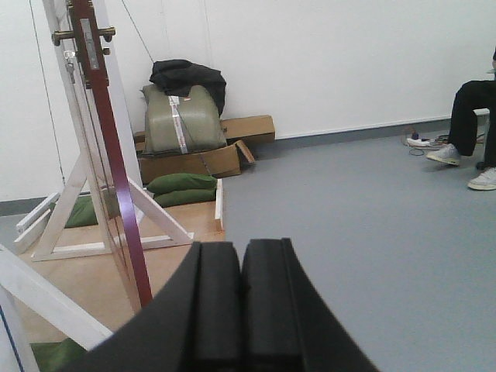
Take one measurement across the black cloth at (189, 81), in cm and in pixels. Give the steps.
Physical size: about 62.7 cm
Edge pixels: (152, 67), (224, 95)
Apparent size = sqrt((224 - 152)^2 + (95 - 67)^2) = 77 px
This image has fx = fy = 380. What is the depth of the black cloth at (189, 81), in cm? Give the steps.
Distance = focal length * physical size / apparent size = 380 * 62.7 / 77 = 309.4 cm
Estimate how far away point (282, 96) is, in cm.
349.4
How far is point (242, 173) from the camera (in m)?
3.15
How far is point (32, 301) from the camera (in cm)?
106.2
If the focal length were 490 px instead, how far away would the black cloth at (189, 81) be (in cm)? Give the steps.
Distance = focal length * physical size / apparent size = 490 * 62.7 / 77 = 399.0 cm
